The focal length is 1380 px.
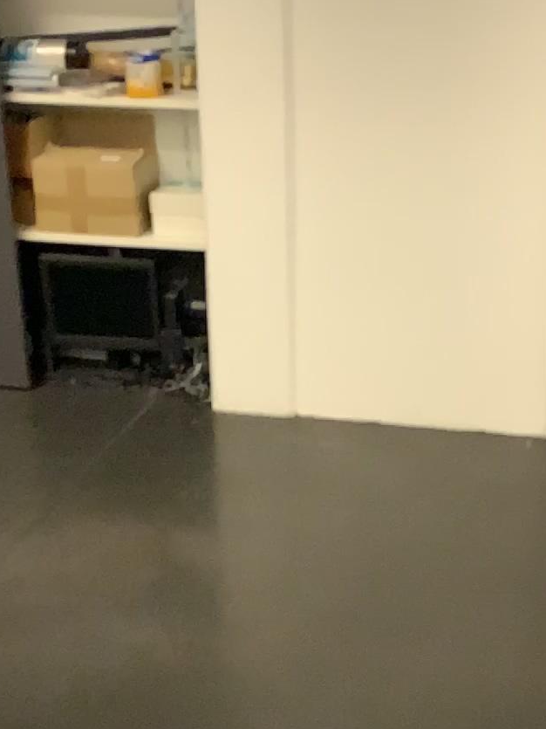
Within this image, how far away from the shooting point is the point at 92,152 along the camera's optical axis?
404 centimetres

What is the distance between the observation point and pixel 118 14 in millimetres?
4000

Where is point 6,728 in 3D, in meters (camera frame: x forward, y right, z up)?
(2.56, -0.49, -0.67)

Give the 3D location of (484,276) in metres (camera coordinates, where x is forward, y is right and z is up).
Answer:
(3.65, 0.56, 0.23)

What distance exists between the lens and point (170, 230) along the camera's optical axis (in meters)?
4.02

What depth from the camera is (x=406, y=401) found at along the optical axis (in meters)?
3.83

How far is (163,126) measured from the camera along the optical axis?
160 inches

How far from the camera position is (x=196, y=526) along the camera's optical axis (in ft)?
10.9

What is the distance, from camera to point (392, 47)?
3.50 metres

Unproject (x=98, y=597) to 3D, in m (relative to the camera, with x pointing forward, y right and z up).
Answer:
(3.00, -0.38, -0.50)

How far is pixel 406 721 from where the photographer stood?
2537 mm

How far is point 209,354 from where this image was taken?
394 cm
